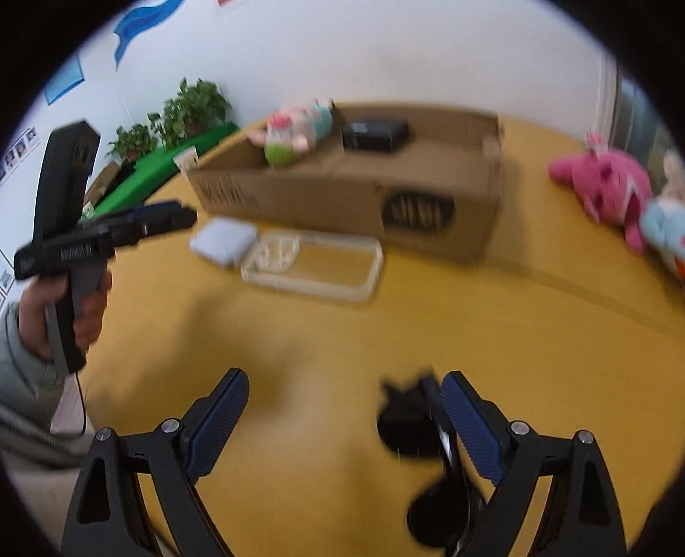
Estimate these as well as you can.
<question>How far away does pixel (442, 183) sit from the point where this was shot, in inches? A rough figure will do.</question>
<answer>about 13 in</answer>
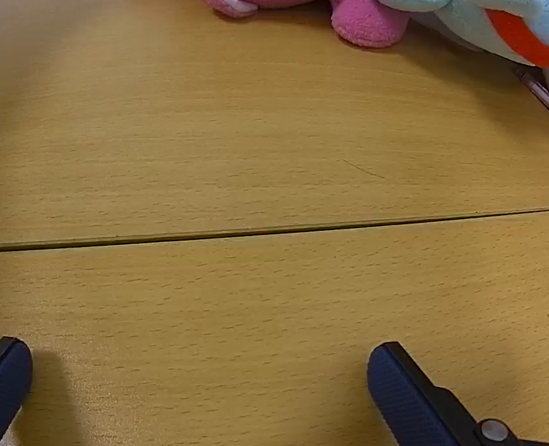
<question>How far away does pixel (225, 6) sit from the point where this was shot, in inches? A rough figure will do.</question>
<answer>about 9 in</answer>
